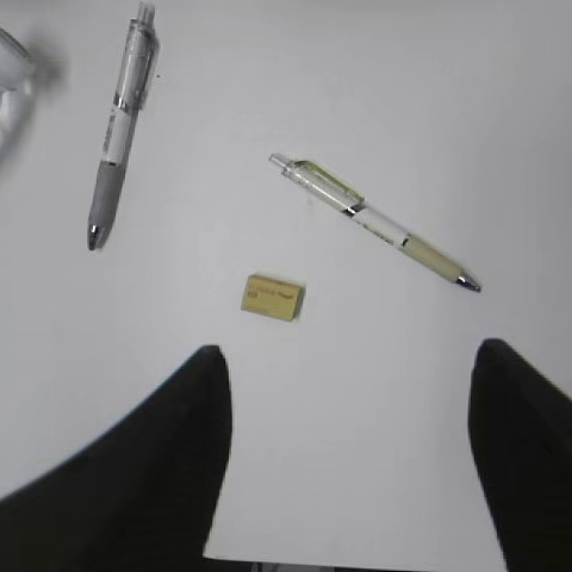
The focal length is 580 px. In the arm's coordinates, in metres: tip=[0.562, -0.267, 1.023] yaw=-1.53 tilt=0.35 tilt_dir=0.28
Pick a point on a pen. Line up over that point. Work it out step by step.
Pen: at (305, 173)
Going straight down, the gripper lands at: (376, 271)
Offset right in the image ≈ -0.041 m
Offset up in the image ≈ 0.059 m
Image right, in the arm's axes = (cos(yaw), sin(yaw)) = (cos(-1.53), sin(-1.53)) = (0.041, -0.999)
Image up, in the arm's axes = (-sin(yaw), cos(yaw)) = (0.999, 0.041)
Move = offset right · image right + offset up · image up = -0.041 · (0.041, -0.999) + 0.059 · (0.999, 0.041) = (0.057, 0.043) m
Target = tip + move = (0.562, -0.267) + (0.057, 0.043) = (0.619, -0.224) m
Length of the move = √(0.057² + 0.043²) = 0.071 m
Lined up already (within 0.02 m)? 0.071 ≥ 0.02, so no
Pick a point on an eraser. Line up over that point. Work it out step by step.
Eraser: at (268, 297)
Going straight down, the gripper lands at: (376, 271)
Offset right in the image ≈ -0.064 m
Offset up in the image ≈ -0.014 m
Image right, in the arm's axes = (cos(yaw), sin(yaw)) = (cos(-1.53), sin(-1.53)) = (0.041, -0.999)
Image up, in the arm's axes = (-sin(yaw), cos(yaw)) = (0.999, 0.041)
Move = offset right · image right + offset up · image up = -0.064 · (0.041, -0.999) + (-0.014) · (0.999, 0.041) = (-0.017, 0.063) m
Target = tip + move = (0.562, -0.267) + (-0.017, 0.063) = (0.545, -0.204) m
Length of the move = √((-0.017)² + 0.063²) = 0.065 m
Lined up already (within 0.02 m)? 0.065 ≥ 0.02, so no
